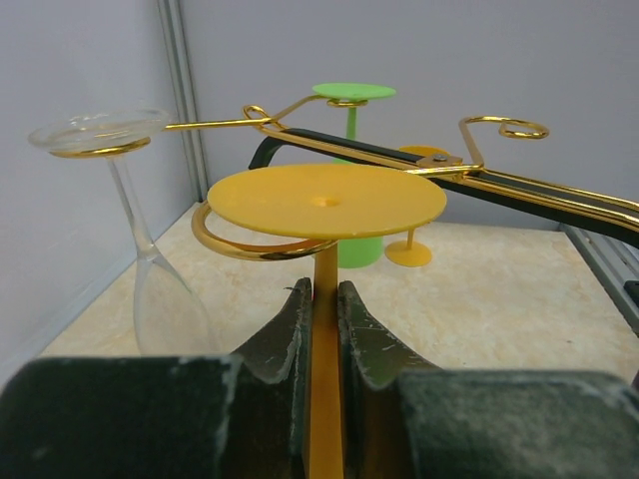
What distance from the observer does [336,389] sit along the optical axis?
0.423 ft

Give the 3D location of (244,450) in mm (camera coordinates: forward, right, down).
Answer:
(43, -9, 24)

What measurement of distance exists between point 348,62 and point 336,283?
2.049ft

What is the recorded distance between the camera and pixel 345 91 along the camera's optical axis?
33.5 cm

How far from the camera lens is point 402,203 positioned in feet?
0.394

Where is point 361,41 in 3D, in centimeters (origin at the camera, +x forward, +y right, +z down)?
(64.8, 6.2, -33.2)

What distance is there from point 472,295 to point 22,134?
0.593m

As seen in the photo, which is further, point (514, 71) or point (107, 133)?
point (514, 71)

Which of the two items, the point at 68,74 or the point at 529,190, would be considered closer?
the point at 529,190

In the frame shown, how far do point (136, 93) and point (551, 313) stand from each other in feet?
2.285

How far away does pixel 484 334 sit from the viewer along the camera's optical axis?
47.6 cm

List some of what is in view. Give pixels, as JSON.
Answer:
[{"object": "orange wine glass", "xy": [326, 200]}, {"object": "clear glass", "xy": [110, 140]}]

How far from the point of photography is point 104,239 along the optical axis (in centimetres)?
57.8

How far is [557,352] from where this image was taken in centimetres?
45.1

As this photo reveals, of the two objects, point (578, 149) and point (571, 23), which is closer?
point (571, 23)

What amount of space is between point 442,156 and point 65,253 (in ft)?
1.687

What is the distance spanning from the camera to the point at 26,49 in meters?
0.434

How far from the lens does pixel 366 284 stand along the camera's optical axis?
1.841 ft
